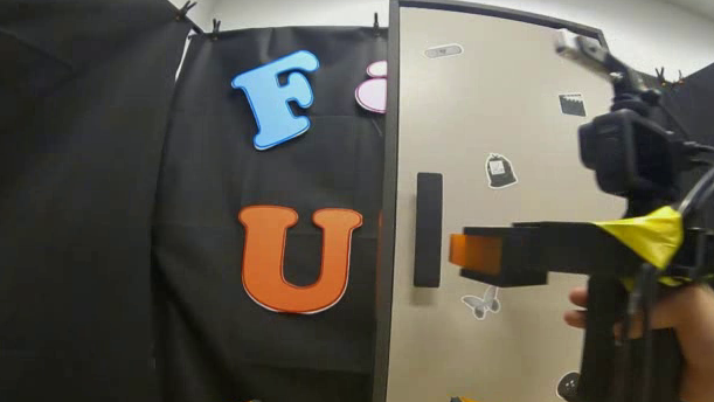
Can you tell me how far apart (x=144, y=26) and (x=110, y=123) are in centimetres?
35.6

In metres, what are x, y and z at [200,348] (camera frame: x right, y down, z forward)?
(-0.410, 0.421, 0.833)

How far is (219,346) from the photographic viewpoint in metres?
0.812

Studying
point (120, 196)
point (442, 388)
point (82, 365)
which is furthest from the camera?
point (120, 196)

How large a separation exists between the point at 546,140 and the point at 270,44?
0.942m

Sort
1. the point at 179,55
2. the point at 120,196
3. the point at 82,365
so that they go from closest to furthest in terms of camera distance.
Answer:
the point at 82,365
the point at 120,196
the point at 179,55

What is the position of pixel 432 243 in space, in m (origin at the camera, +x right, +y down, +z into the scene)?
(0.086, 0.054, 0.412)

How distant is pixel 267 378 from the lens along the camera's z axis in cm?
79.0

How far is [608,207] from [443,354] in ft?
1.037

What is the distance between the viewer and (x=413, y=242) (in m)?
0.422

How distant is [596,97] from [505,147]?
8.03 inches

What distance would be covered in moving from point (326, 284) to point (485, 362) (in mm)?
498

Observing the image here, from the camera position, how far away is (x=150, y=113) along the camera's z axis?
0.876 metres

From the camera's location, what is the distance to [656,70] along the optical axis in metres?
1.091

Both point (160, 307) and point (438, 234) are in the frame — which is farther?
point (160, 307)

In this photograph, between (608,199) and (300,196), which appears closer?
(608,199)

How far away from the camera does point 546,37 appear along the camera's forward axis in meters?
0.499

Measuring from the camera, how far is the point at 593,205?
0.430m

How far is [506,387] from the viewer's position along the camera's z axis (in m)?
0.379

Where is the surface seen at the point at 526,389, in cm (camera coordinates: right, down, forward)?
(21.3, 26.2, 37.6)

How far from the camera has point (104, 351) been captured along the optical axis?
64.8 centimetres

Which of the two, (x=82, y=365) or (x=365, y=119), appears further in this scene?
(x=365, y=119)

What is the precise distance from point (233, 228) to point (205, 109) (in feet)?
1.365
